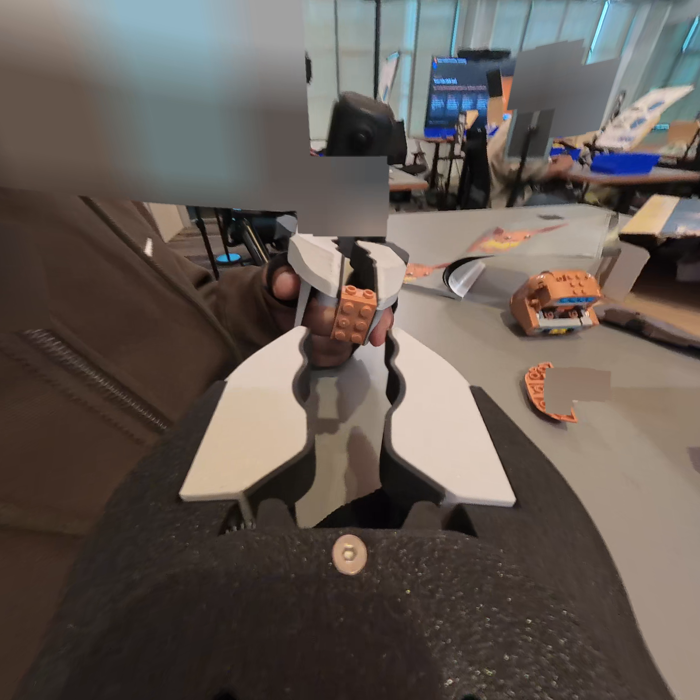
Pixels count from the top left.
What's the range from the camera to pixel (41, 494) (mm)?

104 mm.

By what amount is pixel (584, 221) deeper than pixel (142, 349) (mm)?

185 mm.

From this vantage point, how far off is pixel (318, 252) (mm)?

145 mm.

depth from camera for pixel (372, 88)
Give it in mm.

4954 mm.

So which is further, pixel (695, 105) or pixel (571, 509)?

Pixel (695, 105).

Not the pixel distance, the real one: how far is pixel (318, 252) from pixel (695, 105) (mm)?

7676 mm.

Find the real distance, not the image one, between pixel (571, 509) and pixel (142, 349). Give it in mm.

189 mm.

